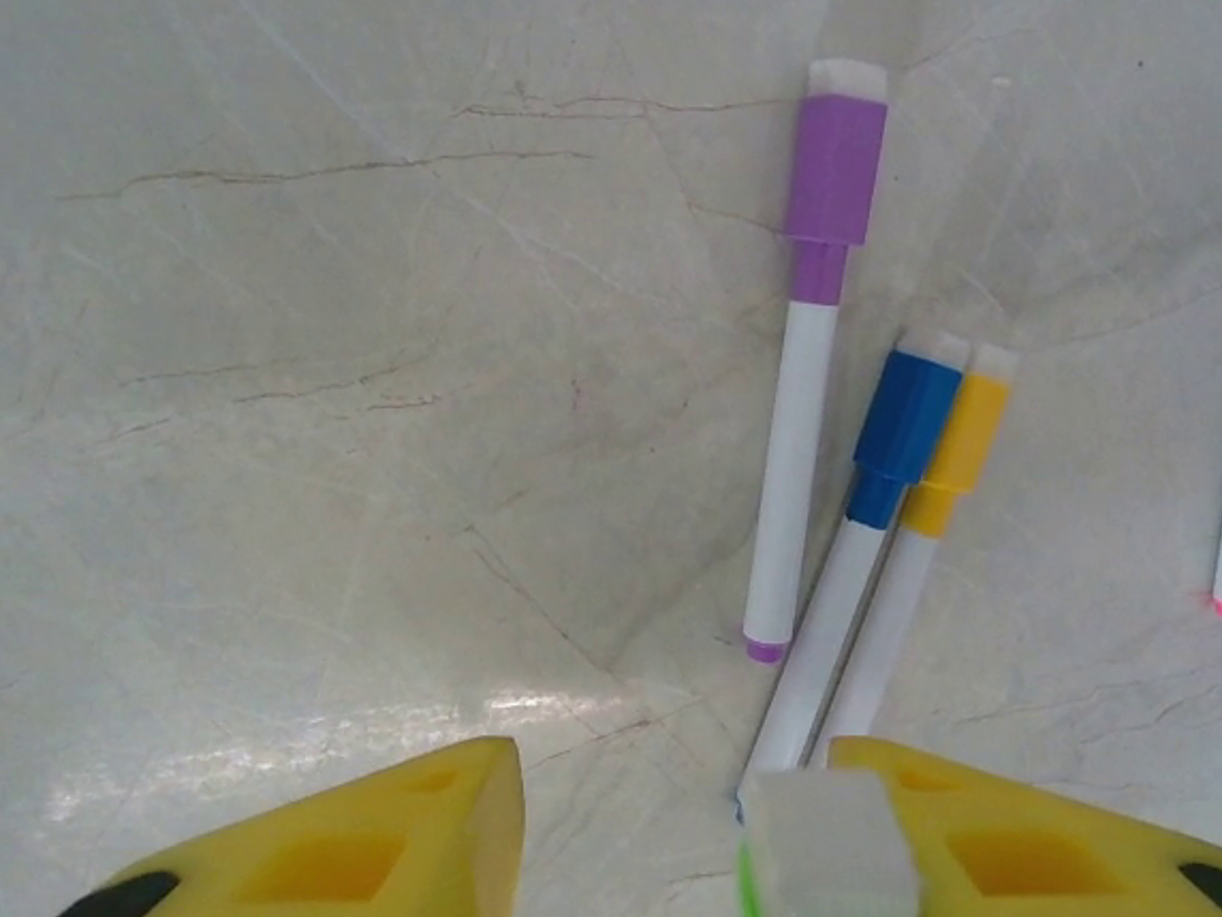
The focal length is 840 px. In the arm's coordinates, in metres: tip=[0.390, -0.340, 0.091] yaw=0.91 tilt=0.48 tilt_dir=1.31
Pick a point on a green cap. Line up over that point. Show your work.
Green cap: at (829, 890)
Where the gripper would land: (509, 572)
Error right in the picture ~ -0.002 m
Error up in the picture ~ 0.010 m, after correcting for the viewing angle (in raw pixels, the point is below the landing spot)
Picture right, in the arm's axes = (cos(yaw), sin(yaw)) = (cos(0.91), sin(0.91)) = (0.614, 0.790)
Picture up, in the arm's axes = (-sin(yaw), cos(yaw)) = (-0.790, 0.614)
Move = error right * picture right + error up * picture up = -0.002 * (0.614, 0.790) + 0.010 * (-0.790, 0.614) = (-0.009, 0.005) m
Goal = tip + move = (0.390, -0.340) + (-0.009, 0.005) = (0.381, -0.335) m
Length of the move = sqrt((-0.009)**2 + 0.005**2) = 0.010 m
Lined up to begin with (within 0.02 m)? 0.010 < 0.02, so yes
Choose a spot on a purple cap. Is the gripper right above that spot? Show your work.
Purple cap: at (836, 163)
Where the gripper would land: (509, 572)
Error right in the picture ~ 0.056 m
Error up in the picture ~ 0.069 m
Picture right, in the arm's axes = (cos(yaw), sin(yaw)) = (cos(0.91), sin(0.91)) = (0.614, 0.790)
Picture up, in the arm's axes = (-sin(yaw), cos(yaw)) = (-0.790, 0.614)
Move = error right * picture right + error up * picture up = 0.056 * (0.614, 0.790) + 0.069 * (-0.790, 0.614) = (-0.020, 0.087) m
Goal = tip + move = (0.390, -0.340) + (-0.020, 0.087) = (0.370, -0.253) m
Length of the move = sqrt((-0.020)**2 + 0.087**2) = 0.089 m
Lined up (within 0.02 m)? 0.089 >= 0.02, so no
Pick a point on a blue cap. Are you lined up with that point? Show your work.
Blue cap: at (909, 409)
Where the gripper would land: (509, 572)
Error right in the picture ~ 0.077 m
Error up in the picture ~ 0.025 m
Picture right, in the arm's axes = (cos(yaw), sin(yaw)) = (cos(0.91), sin(0.91)) = (0.614, 0.790)
Picture up, in the arm's axes = (-sin(yaw), cos(yaw)) = (-0.790, 0.614)
Move = error right * picture right + error up * picture up = 0.077 * (0.614, 0.790) + 0.025 * (-0.790, 0.614) = (0.028, 0.076) m
Goal = tip + move = (0.390, -0.340) + (0.028, 0.076) = (0.418, -0.264) m
Length of the move = sqrt(0.028**2 + 0.076**2) = 0.081 m
Lined up (within 0.02 m)? 0.081 >= 0.02, so no
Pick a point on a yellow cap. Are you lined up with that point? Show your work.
Yellow cap: at (962, 430)
Where the gripper would land: (509, 572)
Error right in the picture ~ 0.091 m
Error up in the picture ~ 0.019 m
Picture right, in the arm's axes = (cos(yaw), sin(yaw)) = (cos(0.91), sin(0.91)) = (0.614, 0.790)
Picture up, in the arm's axes = (-sin(yaw), cos(yaw)) = (-0.790, 0.614)
Move = error right * picture right + error up * picture up = 0.091 * (0.614, 0.790) + 0.019 * (-0.790, 0.614) = (0.041, 0.084) m
Goal = tip + move = (0.390, -0.340) + (0.041, 0.084) = (0.431, -0.256) m
Length of the move = sqrt(0.041**2 + 0.084**2) = 0.093 m
Lined up (within 0.02 m)? 0.093 >= 0.02, so no
